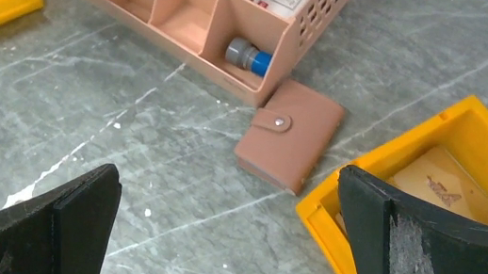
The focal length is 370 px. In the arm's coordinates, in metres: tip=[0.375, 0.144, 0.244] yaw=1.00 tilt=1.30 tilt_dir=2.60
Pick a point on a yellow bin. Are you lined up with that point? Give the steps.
Yellow bin: pixel (424, 157)
Spot straight below the gripper: (265, 240)
Gap right in the image ≈ 0.158 m
Gap up in the image ≈ 0.074 m
Image right, in the arm's axes = (cos(yaw), sin(yaw)) = (cos(1.00), sin(1.00)) = (0.540, 0.841)
Image up, in the arm's axes = (-sin(yaw), cos(yaw)) = (-0.841, 0.540)
Move = gap right * image right + gap up * image up = 0.158 * (0.540, 0.841) + 0.074 * (-0.841, 0.540) = (0.023, 0.173) m
Target = tip + move = (0.375, 0.144) + (0.023, 0.173) = (0.398, 0.317) m
Length of the move = sqrt(0.023^2 + 0.173^2) = 0.175 m
Lined up (within 0.02 m)? 0.175 >= 0.02, so no
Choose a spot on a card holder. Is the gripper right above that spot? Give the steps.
Card holder: pixel (297, 134)
Spot straight below the gripper: (265, 240)
Gap right in the image ≈ 0.035 m
Gap up in the image ≈ 0.102 m
Image right, in the arm's axes = (cos(yaw), sin(yaw)) = (cos(1.00), sin(1.00)) = (0.540, 0.841)
Image up, in the arm's axes = (-sin(yaw), cos(yaw)) = (-0.841, 0.540)
Move = gap right * image right + gap up * image up = 0.035 * (0.540, 0.841) + 0.102 * (-0.841, 0.540) = (-0.067, 0.085) m
Target = tip + move = (0.375, 0.144) + (-0.067, 0.085) = (0.308, 0.229) m
Length of the move = sqrt((-0.067)^2 + 0.085^2) = 0.108 m
Lined up (within 0.02 m)? 0.108 >= 0.02, so no
